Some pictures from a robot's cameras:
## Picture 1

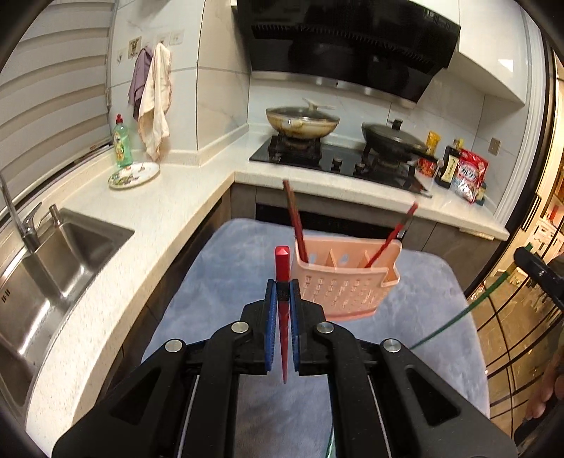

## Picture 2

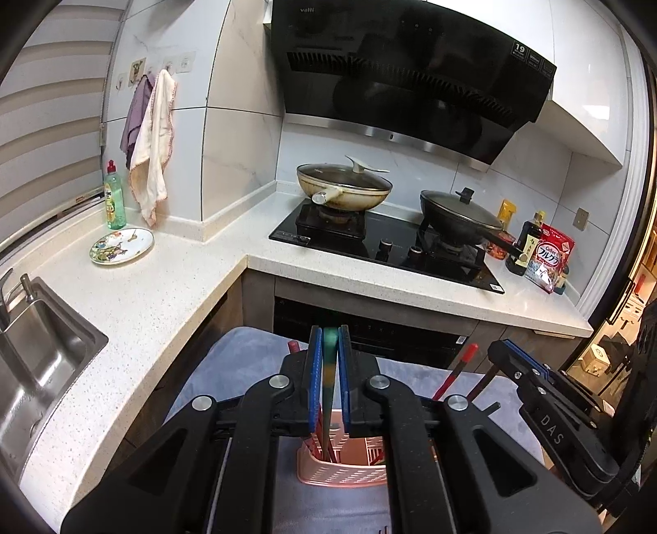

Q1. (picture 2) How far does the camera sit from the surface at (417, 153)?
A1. Looks like 95.9 cm.

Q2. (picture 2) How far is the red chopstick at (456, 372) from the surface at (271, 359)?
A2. Around 32.2 cm.

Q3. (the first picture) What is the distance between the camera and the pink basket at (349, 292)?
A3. About 32.1 cm from the camera.

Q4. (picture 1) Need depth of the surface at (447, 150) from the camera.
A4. 80.0 cm, roughly.

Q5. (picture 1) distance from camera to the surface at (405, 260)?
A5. Somewhere near 52.4 cm.

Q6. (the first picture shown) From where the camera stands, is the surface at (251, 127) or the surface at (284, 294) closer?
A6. The surface at (284, 294) sits closer.

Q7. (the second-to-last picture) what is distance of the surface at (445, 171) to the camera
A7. The surface at (445, 171) sits about 83.9 cm away.

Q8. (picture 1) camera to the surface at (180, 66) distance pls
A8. Close to 50.5 cm.

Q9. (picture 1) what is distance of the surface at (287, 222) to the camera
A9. I'd estimate 82.1 cm.

